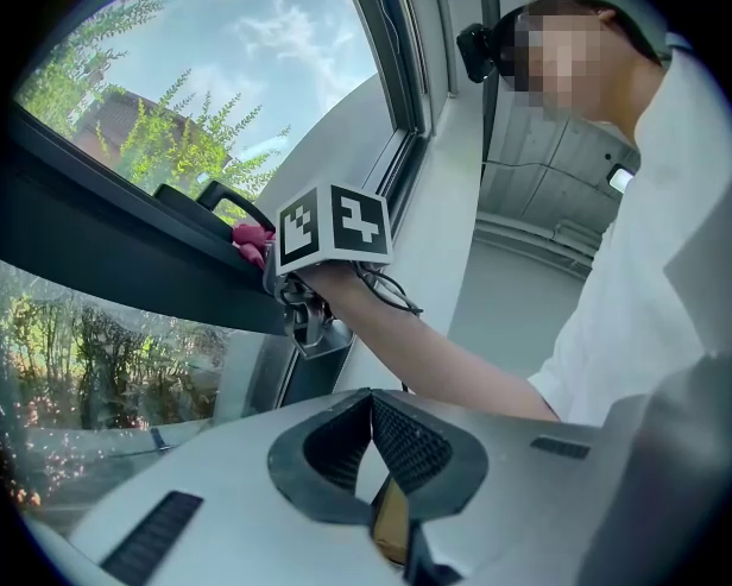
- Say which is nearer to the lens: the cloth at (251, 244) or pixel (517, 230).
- The cloth at (251, 244) is in front.
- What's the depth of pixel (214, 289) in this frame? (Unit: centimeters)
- The depth is 17.7 cm.
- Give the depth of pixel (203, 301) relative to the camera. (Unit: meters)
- Estimated at 0.168 m.
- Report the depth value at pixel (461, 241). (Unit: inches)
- 18.0 in.
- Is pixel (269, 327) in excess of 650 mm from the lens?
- no
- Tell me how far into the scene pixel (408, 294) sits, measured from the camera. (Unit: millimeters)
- About 465 mm from the camera.
